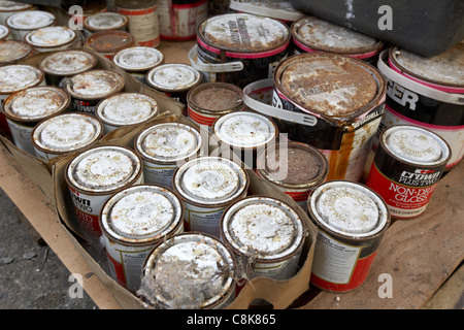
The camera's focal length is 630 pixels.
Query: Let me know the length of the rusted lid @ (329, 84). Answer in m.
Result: Around 0.173 m
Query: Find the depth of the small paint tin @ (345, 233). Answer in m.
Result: Around 0.800 m
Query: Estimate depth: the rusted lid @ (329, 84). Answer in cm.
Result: Around 98.0 cm
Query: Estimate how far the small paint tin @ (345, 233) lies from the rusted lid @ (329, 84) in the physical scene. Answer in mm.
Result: Around 280 mm
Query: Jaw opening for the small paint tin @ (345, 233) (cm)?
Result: Around 8.5 cm
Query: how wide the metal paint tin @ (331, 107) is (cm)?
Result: Around 17.4 cm
